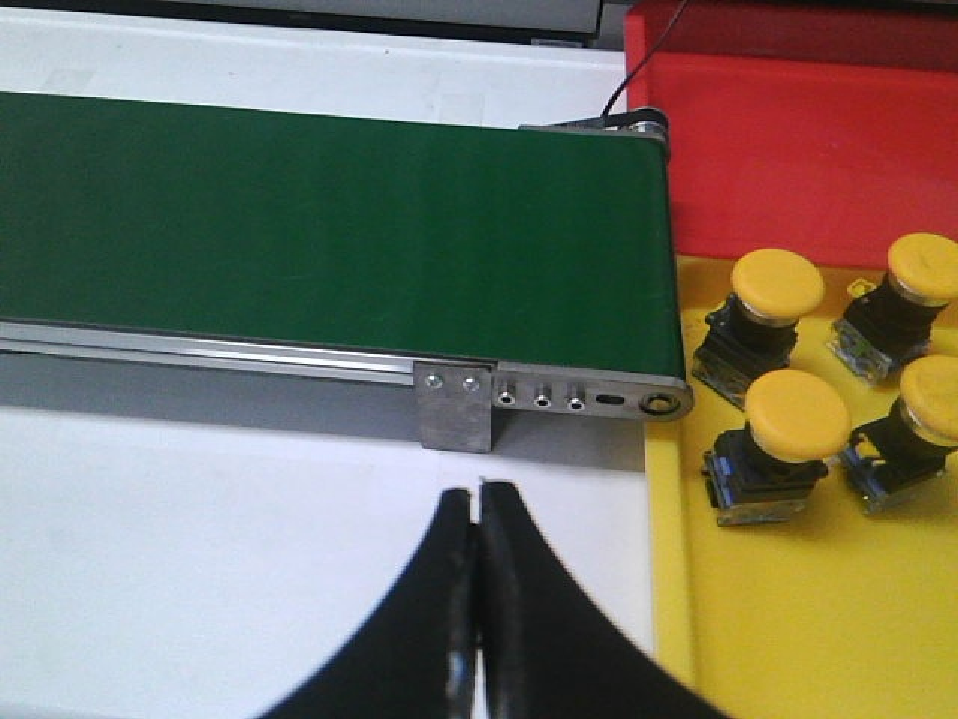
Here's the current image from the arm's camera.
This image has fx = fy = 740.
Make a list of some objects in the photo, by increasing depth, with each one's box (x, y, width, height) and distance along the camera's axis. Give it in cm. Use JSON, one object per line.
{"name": "yellow push button", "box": [745, 368, 107, 95], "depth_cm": 27.4}
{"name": "yellow push button", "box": [900, 355, 58, 91], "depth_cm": 28.4}
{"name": "yellow plastic bin", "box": [645, 258, 313, 461], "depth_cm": 30.8}
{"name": "yellow push button", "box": [732, 249, 93, 72], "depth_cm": 31.4}
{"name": "yellow push button", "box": [888, 232, 70, 71], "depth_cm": 32.7}
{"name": "green conveyor belt", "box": [0, 93, 683, 284], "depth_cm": 33.9}
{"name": "red plastic bin", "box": [626, 0, 332, 268], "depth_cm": 49.5}

